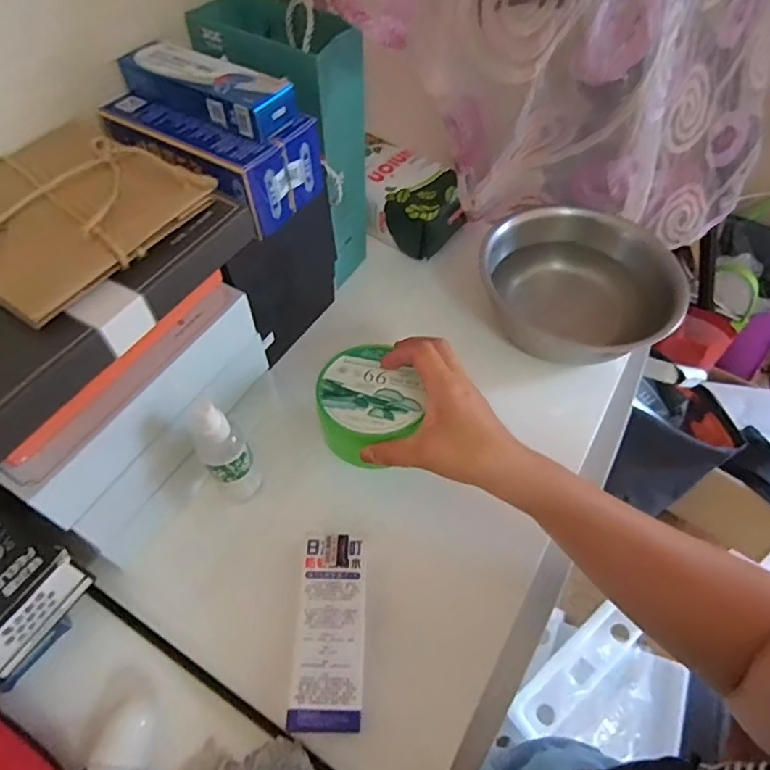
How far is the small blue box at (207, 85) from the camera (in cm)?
40.1
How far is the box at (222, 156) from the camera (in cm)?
42.6
